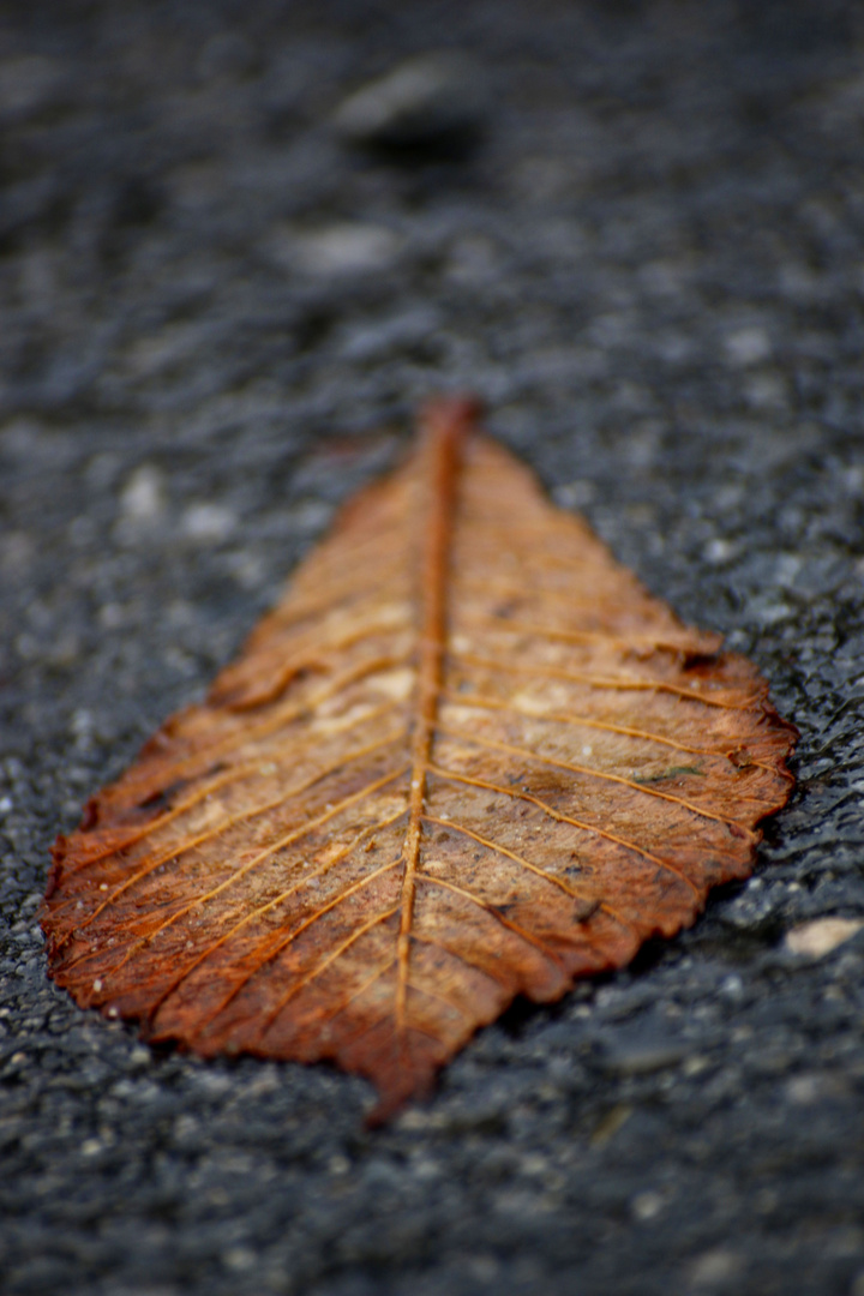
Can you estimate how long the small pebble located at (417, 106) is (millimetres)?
Roughly 23mm at its longest.
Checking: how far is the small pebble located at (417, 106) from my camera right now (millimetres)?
About 219mm from the camera.
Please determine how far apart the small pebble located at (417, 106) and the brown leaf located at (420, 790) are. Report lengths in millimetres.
About 132mm, straight-line.
